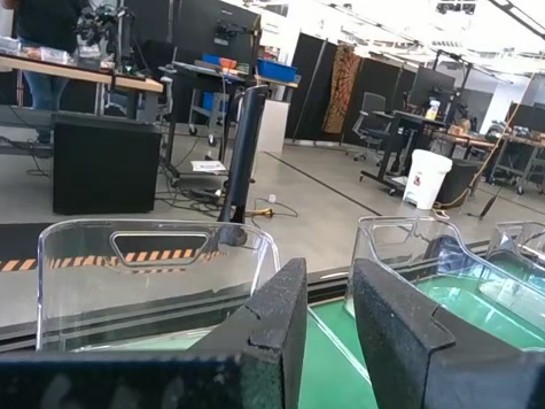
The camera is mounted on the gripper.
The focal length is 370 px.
In this image, the depth of the point at (364, 197) is roughly 4.13 m.
Relative to the camera, the point at (294, 39) sits at a depth of 5.47 m.
The point at (334, 107) and the point at (104, 141) differ in depth, and the closer of them is the point at (104, 141).
